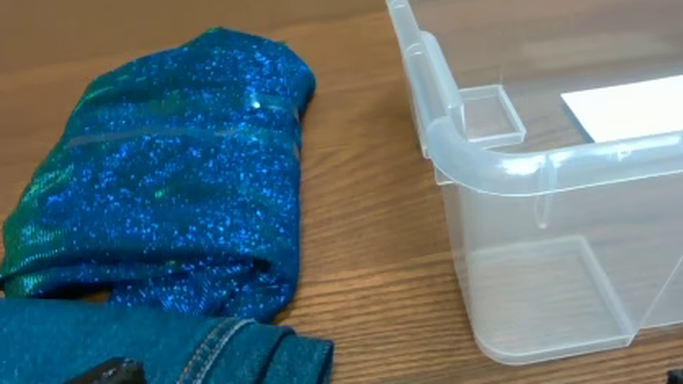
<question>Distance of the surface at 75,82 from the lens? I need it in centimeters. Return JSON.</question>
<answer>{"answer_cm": 56.6}</answer>
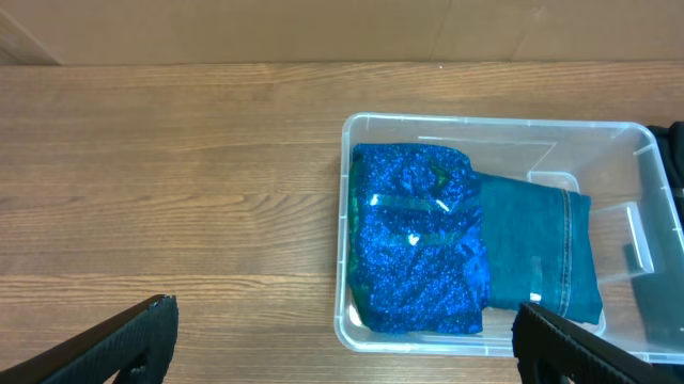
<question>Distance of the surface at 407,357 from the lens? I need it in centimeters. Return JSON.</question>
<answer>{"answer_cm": 46.9}</answer>
